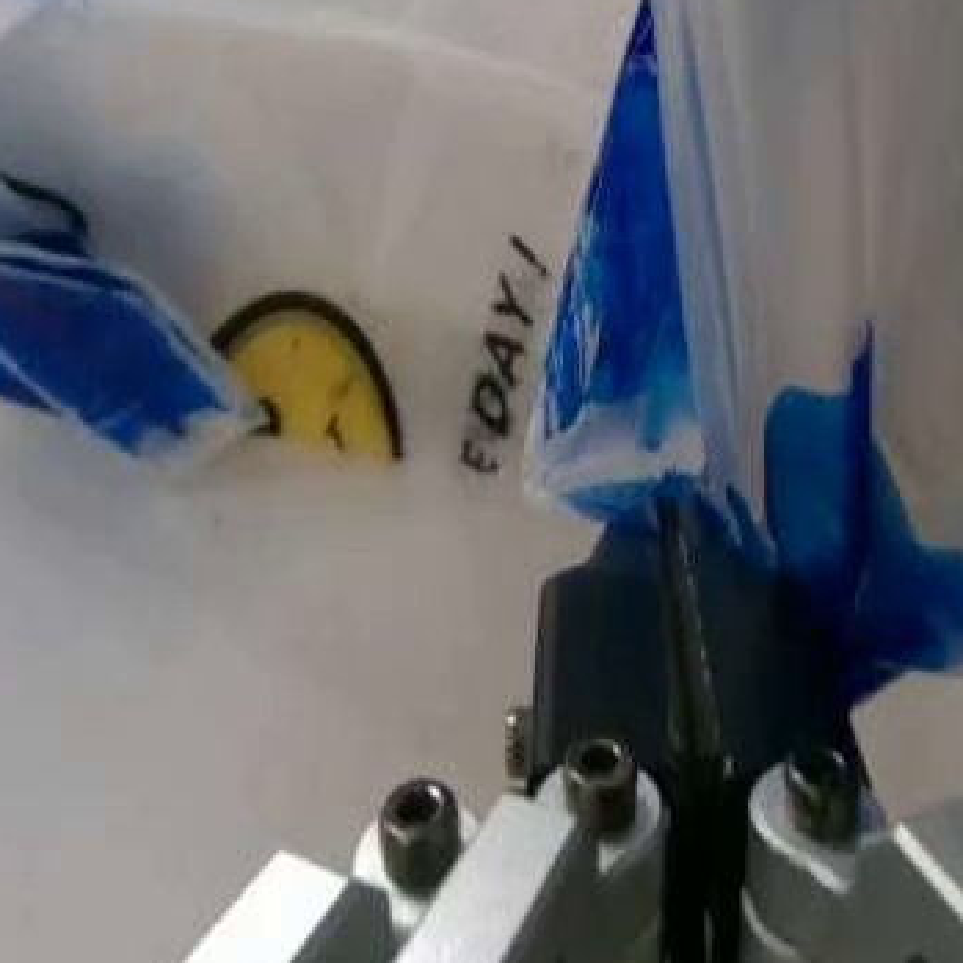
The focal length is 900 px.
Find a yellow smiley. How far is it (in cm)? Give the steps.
Pixel: (304, 360)
Edge pixels: (268, 414), (371, 351)
Apparent span = √((371 − 268)² + (414 − 351)²) = 121 px
Actual span ≈ 4.0 cm
Distance from the camera = focal length × actual span / apparent span = 900 × 4.0 / 121 = 29.8 cm
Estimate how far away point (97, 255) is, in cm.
26.3
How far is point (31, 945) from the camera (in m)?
0.26
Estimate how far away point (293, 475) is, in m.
0.33
